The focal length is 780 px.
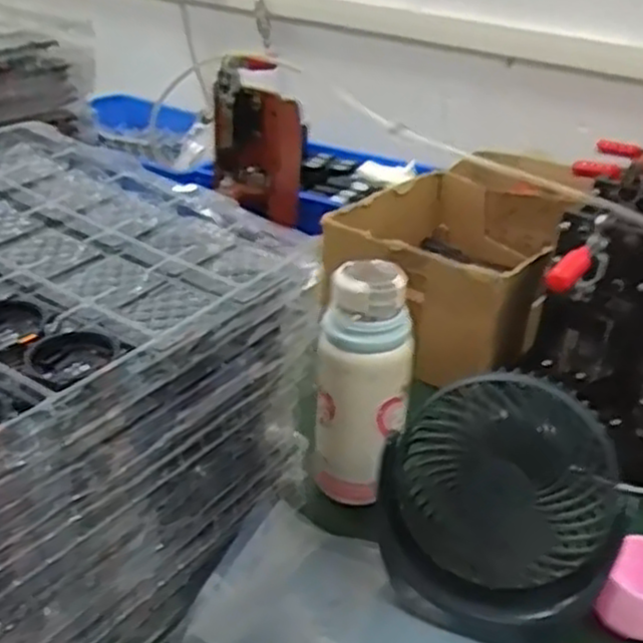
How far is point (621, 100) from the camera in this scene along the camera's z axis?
1.118 meters

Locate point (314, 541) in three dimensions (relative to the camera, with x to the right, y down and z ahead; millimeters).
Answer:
(-5, 165, 574)

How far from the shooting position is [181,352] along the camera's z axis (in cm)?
44.7

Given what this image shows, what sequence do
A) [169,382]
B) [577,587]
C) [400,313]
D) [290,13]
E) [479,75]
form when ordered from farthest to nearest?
[290,13] → [479,75] → [400,313] → [577,587] → [169,382]

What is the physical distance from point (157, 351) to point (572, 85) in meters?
0.911

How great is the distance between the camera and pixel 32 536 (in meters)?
0.394

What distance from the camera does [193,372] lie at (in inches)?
18.13

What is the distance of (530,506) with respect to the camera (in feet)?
1.644

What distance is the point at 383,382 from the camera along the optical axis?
0.591 meters

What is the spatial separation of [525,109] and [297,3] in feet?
1.381

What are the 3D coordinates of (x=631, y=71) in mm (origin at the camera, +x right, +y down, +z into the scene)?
(449, -360, 1138)

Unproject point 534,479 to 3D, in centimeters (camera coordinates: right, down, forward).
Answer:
(14.1, 10.5, 50.5)

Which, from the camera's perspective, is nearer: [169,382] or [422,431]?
[169,382]

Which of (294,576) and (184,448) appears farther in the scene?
(294,576)

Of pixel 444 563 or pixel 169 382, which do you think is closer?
pixel 169 382

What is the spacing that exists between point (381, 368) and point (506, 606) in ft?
0.629

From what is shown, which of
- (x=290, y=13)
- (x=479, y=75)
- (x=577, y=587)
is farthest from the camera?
(x=290, y=13)

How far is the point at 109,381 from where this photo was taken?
408 millimetres

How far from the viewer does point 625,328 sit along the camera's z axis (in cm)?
73.5

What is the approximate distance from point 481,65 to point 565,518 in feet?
2.709

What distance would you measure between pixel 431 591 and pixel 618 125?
31.92 inches

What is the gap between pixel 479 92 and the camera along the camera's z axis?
1168mm

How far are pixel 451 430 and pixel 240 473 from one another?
15.6 cm
